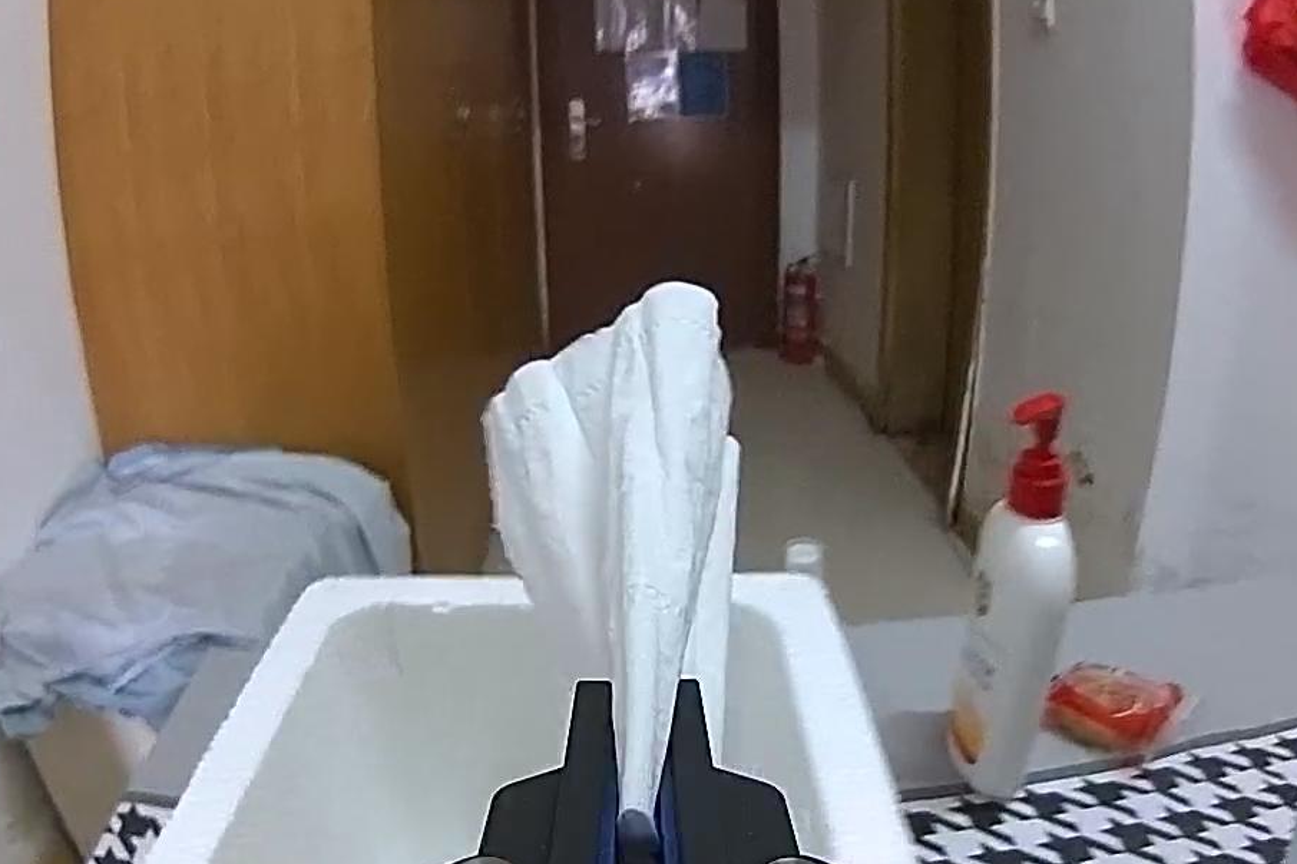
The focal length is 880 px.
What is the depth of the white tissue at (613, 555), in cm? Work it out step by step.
Physical span: about 3.6 cm
Edges: (515, 568), (734, 540)
Span in pixels = sqrt((734 - 515)^2 + (568 - 540)^2) = 221 px
Distance = focal length * physical span / span in pixels = 880 * 3.6 / 221 = 14.3 cm
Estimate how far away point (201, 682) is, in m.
0.503
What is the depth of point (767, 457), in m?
2.795
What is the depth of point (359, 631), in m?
0.287
